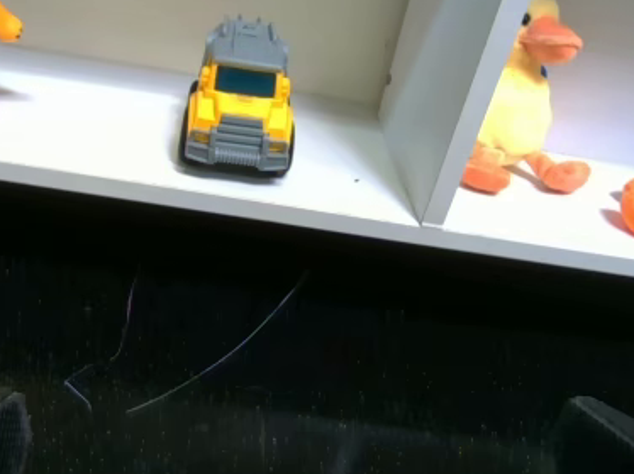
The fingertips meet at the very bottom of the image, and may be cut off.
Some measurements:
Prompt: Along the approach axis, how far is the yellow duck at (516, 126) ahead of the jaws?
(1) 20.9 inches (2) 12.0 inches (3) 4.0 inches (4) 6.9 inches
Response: 2

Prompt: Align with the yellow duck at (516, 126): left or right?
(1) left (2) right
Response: 2

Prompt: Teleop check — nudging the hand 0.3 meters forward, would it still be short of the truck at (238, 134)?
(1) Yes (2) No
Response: 2

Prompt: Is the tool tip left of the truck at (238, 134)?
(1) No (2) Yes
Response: 1

